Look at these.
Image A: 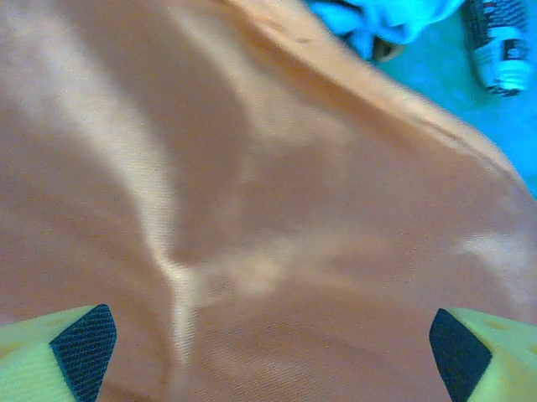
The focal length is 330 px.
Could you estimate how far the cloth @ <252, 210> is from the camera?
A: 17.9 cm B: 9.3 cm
A
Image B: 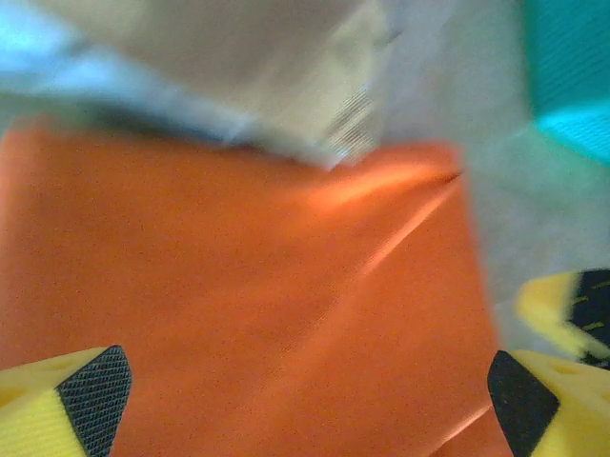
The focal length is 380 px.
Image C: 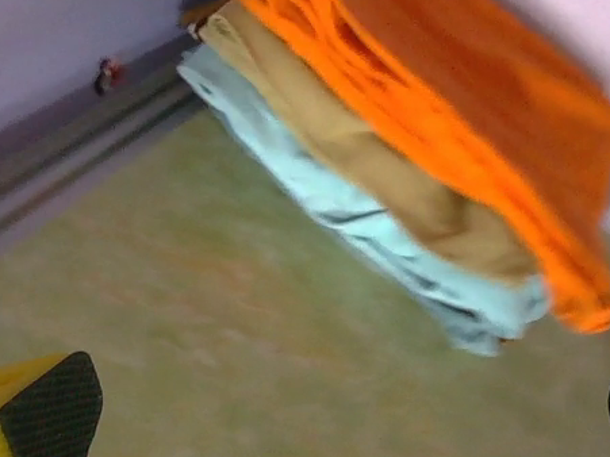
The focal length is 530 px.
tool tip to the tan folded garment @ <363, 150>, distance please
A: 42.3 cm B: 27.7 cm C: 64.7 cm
B
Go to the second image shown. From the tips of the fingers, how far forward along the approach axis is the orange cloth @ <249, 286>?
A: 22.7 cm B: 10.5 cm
B
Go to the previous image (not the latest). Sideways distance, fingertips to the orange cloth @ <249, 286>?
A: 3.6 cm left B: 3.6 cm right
A
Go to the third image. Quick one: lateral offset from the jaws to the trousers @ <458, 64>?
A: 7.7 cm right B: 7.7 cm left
A
